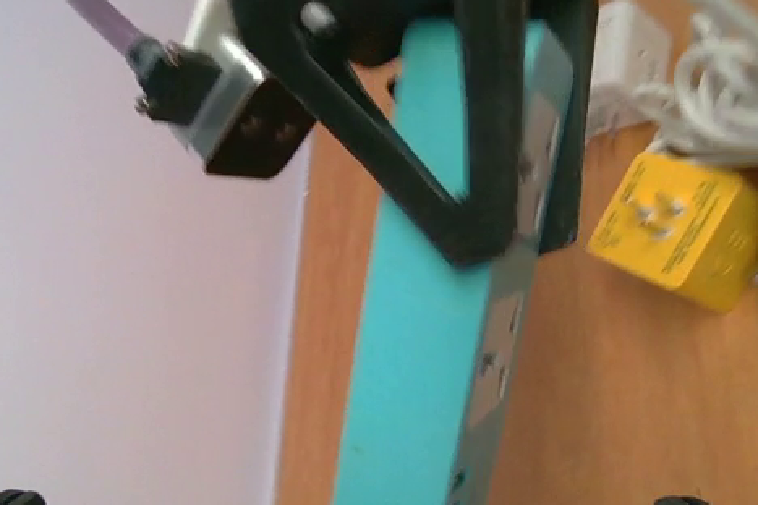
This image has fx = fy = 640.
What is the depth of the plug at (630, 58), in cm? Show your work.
Physical span ≈ 7.2 cm
Opposite edges: (623, 127), (637, 5)
Span in the image = √((637 − 623)² + (127 − 5)²) = 123 px
Distance = focal length × physical span / span in the image = 640 × 7.2 / 123 = 37.5 cm
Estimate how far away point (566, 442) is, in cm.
39.5
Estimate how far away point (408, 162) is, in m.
0.13
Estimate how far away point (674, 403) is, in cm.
34.4
